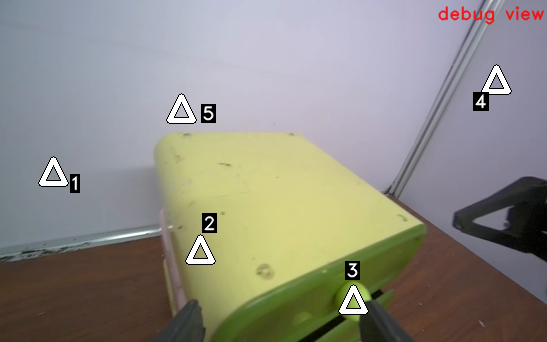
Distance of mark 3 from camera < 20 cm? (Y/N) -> Y
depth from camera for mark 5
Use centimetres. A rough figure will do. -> 35
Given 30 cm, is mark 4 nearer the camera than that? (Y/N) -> N
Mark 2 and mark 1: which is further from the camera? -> mark 1
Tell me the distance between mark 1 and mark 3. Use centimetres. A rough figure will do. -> 41
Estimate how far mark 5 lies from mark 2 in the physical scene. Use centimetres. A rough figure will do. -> 28
